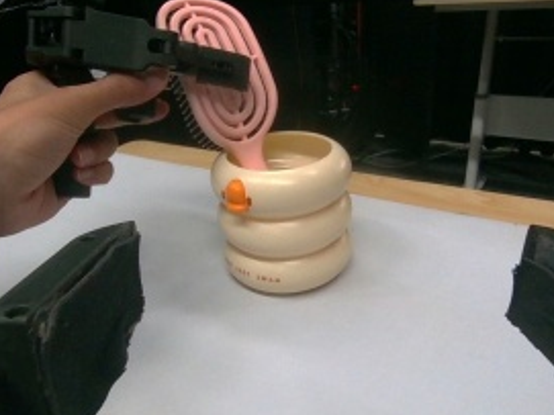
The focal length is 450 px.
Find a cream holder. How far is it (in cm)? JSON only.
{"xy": [283, 203], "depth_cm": 29.0}
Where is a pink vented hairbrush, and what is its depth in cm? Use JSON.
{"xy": [236, 115], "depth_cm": 31.3}
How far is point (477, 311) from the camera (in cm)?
29.9
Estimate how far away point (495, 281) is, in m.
0.326
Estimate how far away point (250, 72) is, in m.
0.310
